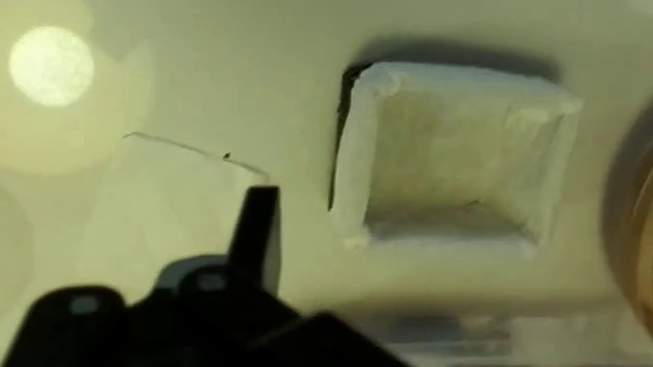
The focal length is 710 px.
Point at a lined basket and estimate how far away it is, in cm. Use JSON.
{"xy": [456, 162], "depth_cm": 62.8}
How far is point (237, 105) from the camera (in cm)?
56.6
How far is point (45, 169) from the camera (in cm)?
53.6
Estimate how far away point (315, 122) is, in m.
0.588
